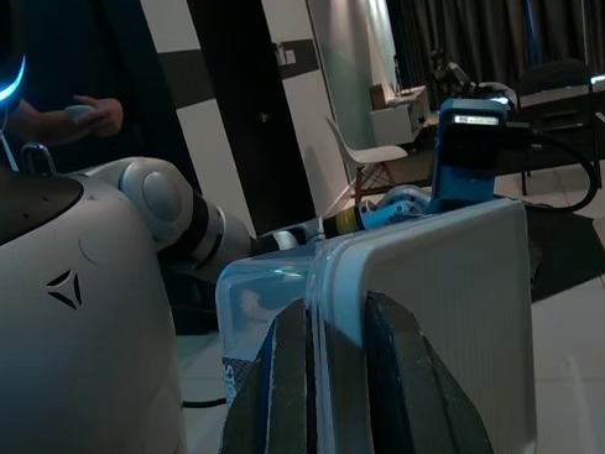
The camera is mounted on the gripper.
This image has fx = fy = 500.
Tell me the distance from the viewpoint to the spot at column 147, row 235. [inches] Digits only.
13
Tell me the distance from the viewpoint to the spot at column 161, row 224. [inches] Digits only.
15
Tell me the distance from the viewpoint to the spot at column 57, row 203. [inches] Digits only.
10
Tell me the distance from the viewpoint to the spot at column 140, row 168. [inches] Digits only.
14
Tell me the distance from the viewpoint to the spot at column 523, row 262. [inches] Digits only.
9
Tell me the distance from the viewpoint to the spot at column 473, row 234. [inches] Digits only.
7
